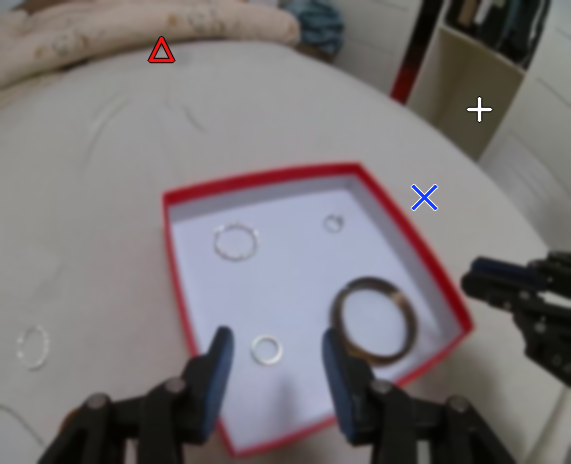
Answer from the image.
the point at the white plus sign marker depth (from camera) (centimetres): 121
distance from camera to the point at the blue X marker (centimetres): 35
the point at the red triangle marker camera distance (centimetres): 81
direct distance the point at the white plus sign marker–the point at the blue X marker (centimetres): 150
